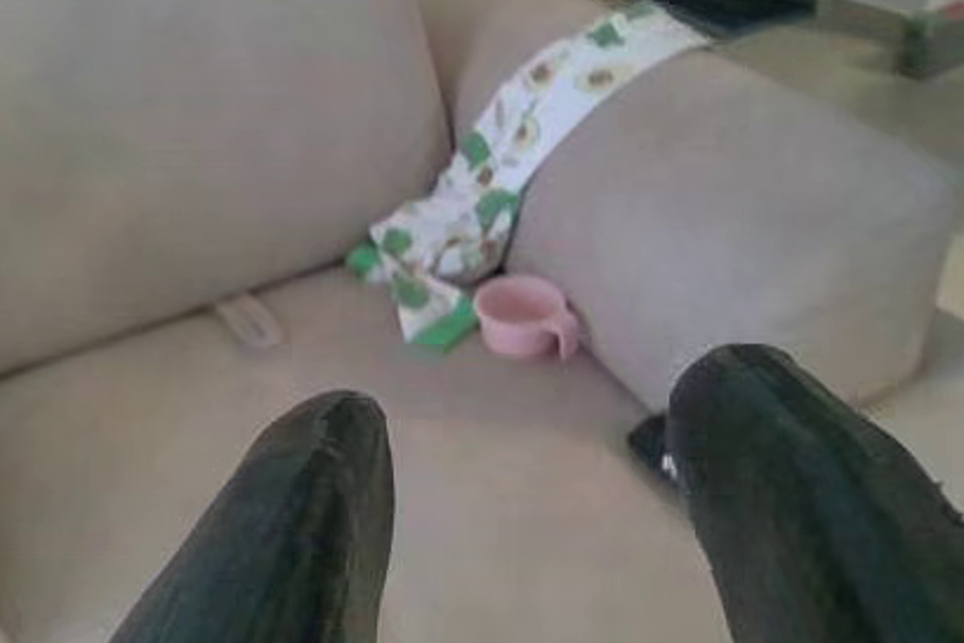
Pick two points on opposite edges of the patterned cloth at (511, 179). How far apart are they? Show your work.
Physical size ~ 38.6 cm
Endpoints: (397, 307), (664, 8)
Size in the image = sqrt((664 - 397)**2 + (307 - 8)**2) = 401 px
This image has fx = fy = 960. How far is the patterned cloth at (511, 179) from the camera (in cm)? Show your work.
Distance = focal length * physical size / size in the image = 960 * 38.6 / 401 = 92.4 cm
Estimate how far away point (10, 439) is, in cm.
82.0
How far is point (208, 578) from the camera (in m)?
0.067
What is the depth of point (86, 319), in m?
0.888
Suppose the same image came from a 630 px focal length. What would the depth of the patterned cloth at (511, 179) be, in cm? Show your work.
Distance = focal length * physical size / size in the image = 630 * 38.6 / 401 = 60.6 cm
